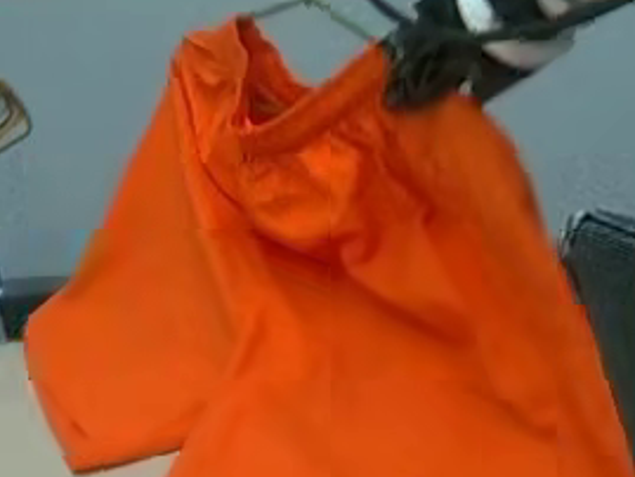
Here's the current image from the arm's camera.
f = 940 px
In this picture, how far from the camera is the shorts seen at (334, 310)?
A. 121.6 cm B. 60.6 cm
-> B.
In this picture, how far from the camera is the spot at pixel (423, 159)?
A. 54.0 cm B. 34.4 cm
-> A.
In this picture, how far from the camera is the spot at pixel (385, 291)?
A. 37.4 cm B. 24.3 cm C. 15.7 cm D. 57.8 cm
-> D.
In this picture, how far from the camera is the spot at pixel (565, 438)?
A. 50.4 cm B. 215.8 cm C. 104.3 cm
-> A.
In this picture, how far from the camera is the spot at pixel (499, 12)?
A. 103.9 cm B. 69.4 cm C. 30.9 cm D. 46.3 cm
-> D.
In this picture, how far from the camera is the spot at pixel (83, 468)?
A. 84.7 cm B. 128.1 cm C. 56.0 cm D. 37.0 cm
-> C.
